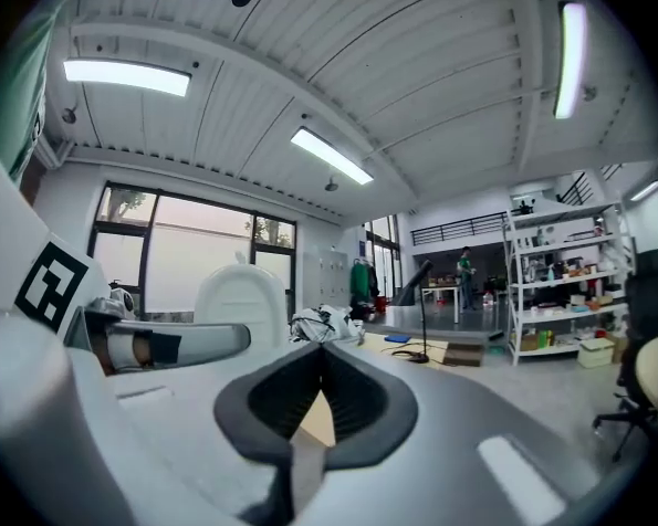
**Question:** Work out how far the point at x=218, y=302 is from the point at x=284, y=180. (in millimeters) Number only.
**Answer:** 2818

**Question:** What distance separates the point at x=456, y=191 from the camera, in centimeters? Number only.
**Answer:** 237.0

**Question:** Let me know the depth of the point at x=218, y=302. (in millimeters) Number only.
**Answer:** 131

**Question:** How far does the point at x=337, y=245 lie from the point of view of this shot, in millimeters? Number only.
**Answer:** 3997

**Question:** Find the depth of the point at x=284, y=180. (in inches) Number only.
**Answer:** 98.5

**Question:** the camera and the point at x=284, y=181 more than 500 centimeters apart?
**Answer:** no

